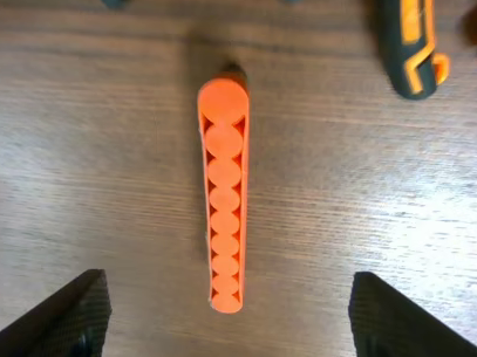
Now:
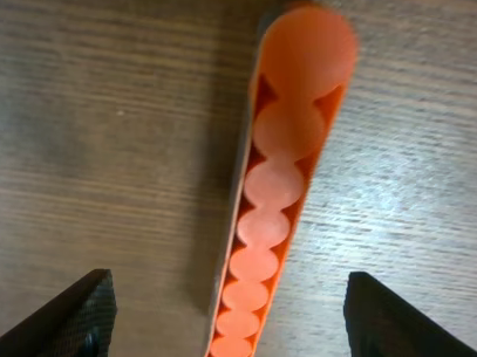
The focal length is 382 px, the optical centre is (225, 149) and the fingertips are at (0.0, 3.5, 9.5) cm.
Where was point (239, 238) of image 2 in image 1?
[211, 206]
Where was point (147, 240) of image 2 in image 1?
[172, 216]
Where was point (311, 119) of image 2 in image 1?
[232, 134]
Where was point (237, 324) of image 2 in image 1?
[224, 265]
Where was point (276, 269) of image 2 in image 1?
[238, 227]
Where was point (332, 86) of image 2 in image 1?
[239, 116]
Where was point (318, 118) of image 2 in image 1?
[237, 133]
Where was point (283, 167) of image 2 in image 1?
[225, 162]
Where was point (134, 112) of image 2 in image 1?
[155, 138]
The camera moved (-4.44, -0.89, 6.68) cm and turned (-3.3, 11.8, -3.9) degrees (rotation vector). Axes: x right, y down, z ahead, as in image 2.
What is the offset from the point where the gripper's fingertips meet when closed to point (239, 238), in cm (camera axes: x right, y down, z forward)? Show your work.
Match in image 1: (211, 206)
Lens distortion: small
Corrected for the turn = (211, 206) rotated by (3.3, -11.8, 3.9) degrees = (128, 181)
Parallax in x = 128 − 239 = -111 px
Pixels from centre = 128 − 225 = -97 px
Depth = (focal length × move right − pixels from centre × move ahead) / parallax = (382 × (-4.44) − (-97) × 6.68) / (-111) = (-1696.08 − (-647.96)) / (-111) = -1048.12 / (-111) = 9.4 cm
Right of the camera = (x − centre x) × depth / focal length = (239 − 225) × 9.4 / 382 = 0.3 cm
Down from the camera = (y − centre y) × depth / focal length = (238 − 149) × 9.4 / 382 = 2.2 cm
Offset = (right, down, depth) − fingertips = (0.3, 2.2, 9.4) − (0.0, 3.5, 9.5) = (0.3, -1.3, -0.1) cm
Between the fingers? maybe
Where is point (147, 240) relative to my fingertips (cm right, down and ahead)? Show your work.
Match in image 1: (172, 216)
Lens distortion: small
Corrected for the turn = (172, 216) rotated by (3.3, -11.8, 3.9) degrees = (85, 190)
Parallax in x = 85 − 147 = -62 px
Pixels from centre = 85 − 225 = -140 px
Depth = (focal length × move right − pixels from centre × move ahead) / parallax = (382 × (-4.44) − (-140) × 6.68) / (-62) = (-1696.08 − (-935.2)) / (-62) = -760.88 / (-62) = 12.3 cm
Right of the camera = (x − centre x) × depth / focal length = (147 − 225) × 12.3 / 382 = -2.5 cm
Down from the camera = (y − centre y) × depth / focal length = (240 − 149) × 12.3 / 382 = 2.9 cm
Offset = (right, down, depth) − fingertips = (-2.5, 2.9, 12.3) − (0.0, 3.5, 9.5) = (-2.5, -0.6, 2.8) cm
Between the fingers? no
